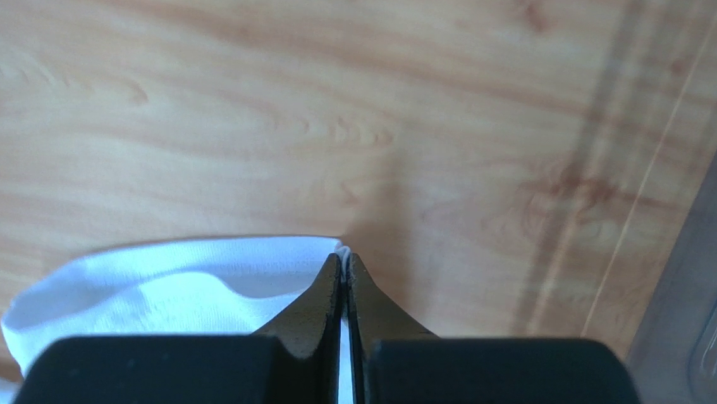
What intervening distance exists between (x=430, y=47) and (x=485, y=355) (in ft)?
0.443

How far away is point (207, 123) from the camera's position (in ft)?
0.502

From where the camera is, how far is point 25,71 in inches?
5.86

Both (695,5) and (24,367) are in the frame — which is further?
(24,367)

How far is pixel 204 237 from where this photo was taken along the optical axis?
162 mm

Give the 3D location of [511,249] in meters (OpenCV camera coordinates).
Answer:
(0.061, 0.019, 0.163)

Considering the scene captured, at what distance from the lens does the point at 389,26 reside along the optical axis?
0.147 m

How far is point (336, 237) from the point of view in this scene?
162mm

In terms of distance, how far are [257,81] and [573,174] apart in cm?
12.4

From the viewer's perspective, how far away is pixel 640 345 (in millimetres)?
172

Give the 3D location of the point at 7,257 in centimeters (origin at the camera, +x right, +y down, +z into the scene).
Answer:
(-14.6, 2.3, 16.3)

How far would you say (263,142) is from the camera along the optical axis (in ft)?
0.507

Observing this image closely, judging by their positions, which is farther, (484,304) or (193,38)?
(484,304)

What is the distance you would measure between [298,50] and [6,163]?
0.405ft

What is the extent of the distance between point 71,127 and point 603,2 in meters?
0.201

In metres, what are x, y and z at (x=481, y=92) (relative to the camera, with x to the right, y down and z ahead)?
(0.045, -0.040, 0.151)

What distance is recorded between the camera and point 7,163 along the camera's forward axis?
15.5 centimetres

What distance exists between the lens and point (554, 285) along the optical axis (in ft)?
0.545

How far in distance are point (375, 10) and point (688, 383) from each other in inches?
7.91

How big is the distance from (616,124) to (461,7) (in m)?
0.072
